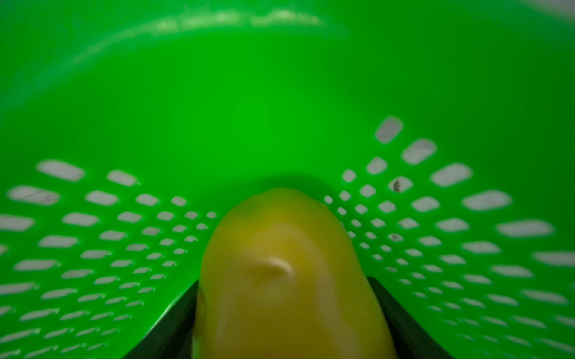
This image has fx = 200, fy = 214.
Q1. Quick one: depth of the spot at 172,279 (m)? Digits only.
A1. 0.100

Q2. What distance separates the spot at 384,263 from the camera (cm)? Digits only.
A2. 9.1

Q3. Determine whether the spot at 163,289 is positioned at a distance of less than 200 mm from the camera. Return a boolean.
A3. true

